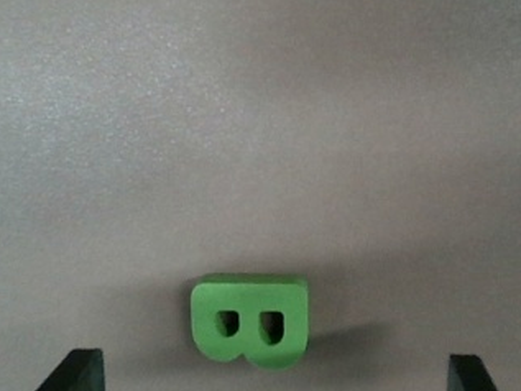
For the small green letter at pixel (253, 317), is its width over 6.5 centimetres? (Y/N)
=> N
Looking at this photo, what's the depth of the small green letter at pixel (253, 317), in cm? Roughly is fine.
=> 17
